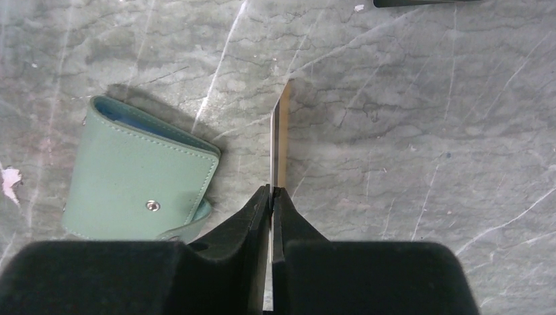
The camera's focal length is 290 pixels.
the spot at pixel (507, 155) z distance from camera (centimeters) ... 17.9
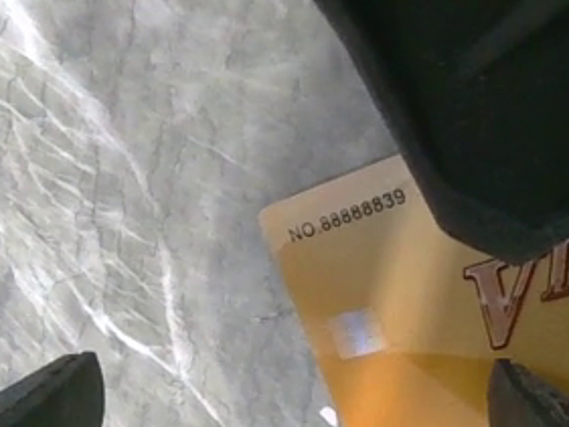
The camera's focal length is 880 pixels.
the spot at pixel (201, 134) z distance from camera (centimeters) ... 17.6
